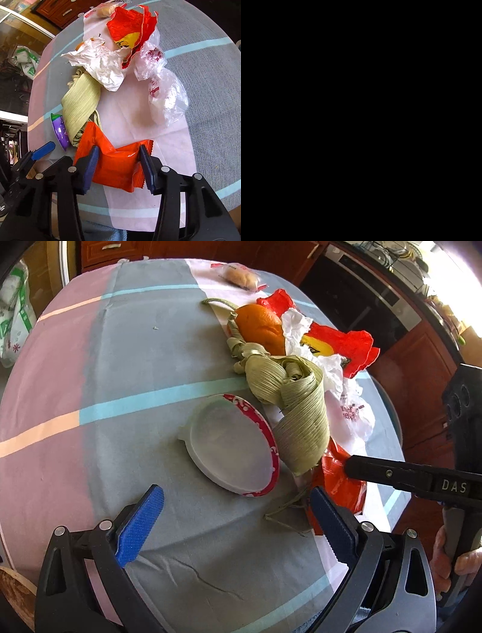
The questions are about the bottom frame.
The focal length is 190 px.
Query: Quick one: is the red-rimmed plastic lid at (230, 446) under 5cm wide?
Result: no
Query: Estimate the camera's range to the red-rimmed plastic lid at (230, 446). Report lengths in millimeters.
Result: Estimated at 121mm.
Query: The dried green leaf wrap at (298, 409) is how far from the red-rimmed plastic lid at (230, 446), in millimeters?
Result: About 51mm.
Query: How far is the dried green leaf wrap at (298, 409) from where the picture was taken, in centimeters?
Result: The dried green leaf wrap at (298, 409) sits about 11.8cm away.
